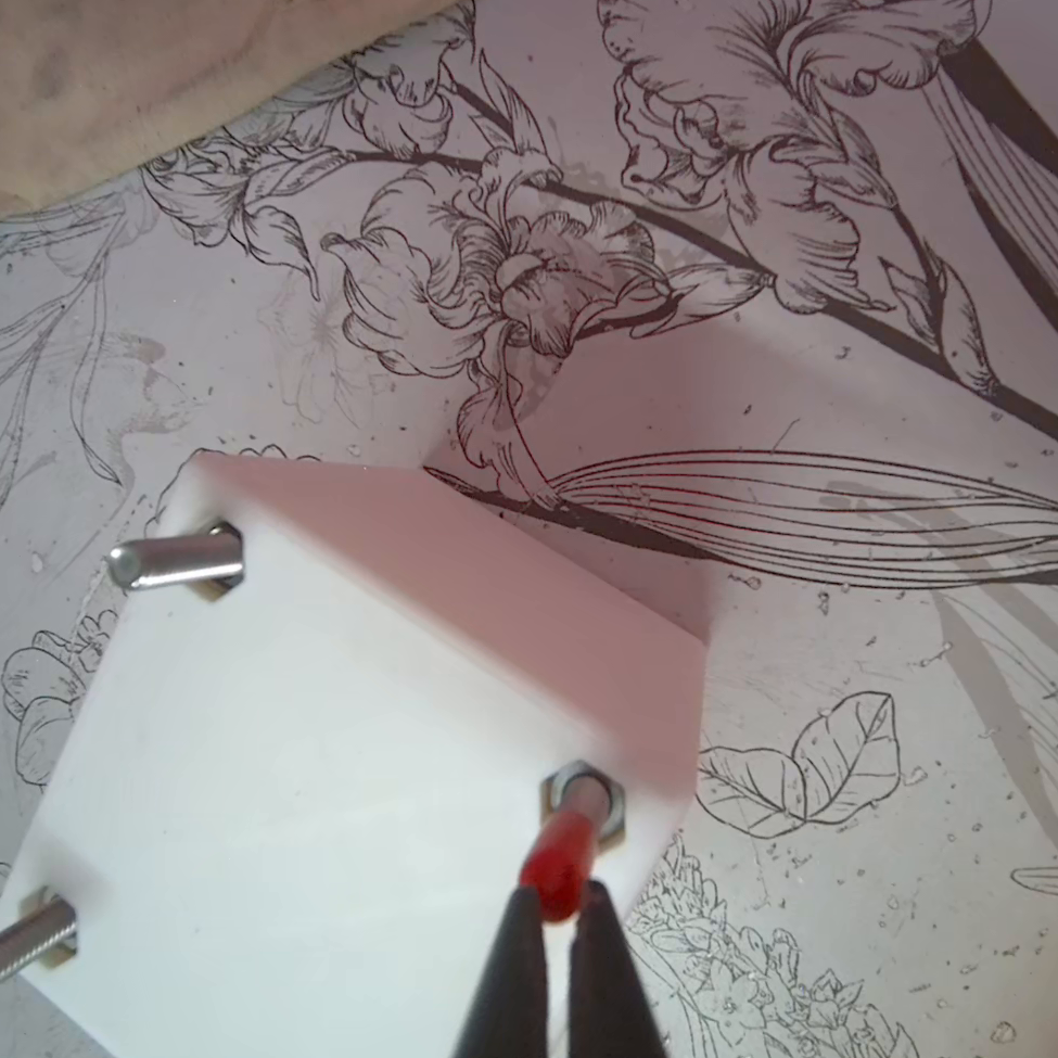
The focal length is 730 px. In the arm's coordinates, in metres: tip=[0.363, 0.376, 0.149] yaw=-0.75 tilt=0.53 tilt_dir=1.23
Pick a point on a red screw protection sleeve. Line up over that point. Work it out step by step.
Red screw protection sleeve: pixel (560, 865)
Spot straight below the gripper: (590, 851)
Gap right in the image ≈ 0.000 m
Gap up in the image ≈ 0.007 m
Image right, in the arm's axes = (cos(yaw), sin(yaw)) = (cos(-0.75), sin(-0.75)) = (0.732, -0.682)
Image up, in the arm's axes = (-sin(yaw), cos(yaw)) = (0.682, 0.732)
Move = gap right * image right + gap up * image up = 0.000 * (0.732, -0.682) + 0.007 * (0.682, 0.732) = (0.005, 0.005) m
Goal = tip + move = (0.363, 0.376) + (0.005, 0.005) = (0.368, 0.381) m
Length of the move = sqrt(0.005^2 + 0.005^2) = 0.007 m
Lined up before moving (within 0.02 m)? 0.007 < 0.02, so yes
